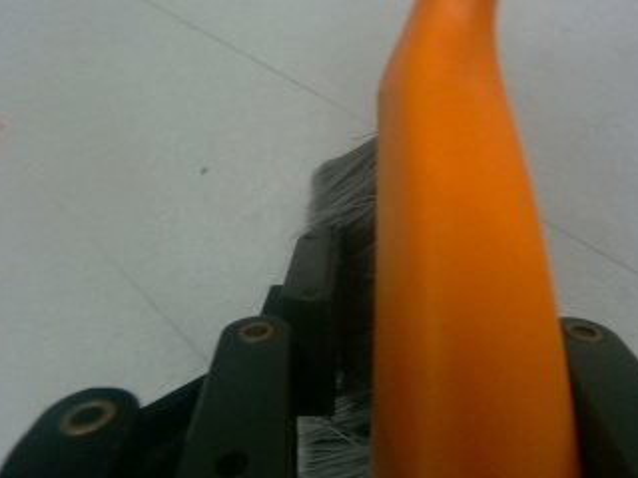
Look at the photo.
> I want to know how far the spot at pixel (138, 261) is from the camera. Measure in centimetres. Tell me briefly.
15.5 cm.
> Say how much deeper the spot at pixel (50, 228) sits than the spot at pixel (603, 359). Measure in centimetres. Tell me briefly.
Around 10.8 cm deeper.
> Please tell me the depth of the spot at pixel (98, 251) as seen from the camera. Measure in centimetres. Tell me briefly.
Looks like 16.2 cm.
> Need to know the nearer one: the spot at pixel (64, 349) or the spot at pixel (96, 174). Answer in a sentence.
It's the spot at pixel (64, 349).
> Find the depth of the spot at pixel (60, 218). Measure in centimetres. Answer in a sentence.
It's roughly 17.3 cm from the lens.
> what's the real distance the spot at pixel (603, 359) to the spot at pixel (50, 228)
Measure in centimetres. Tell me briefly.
Close to 18.3 cm.
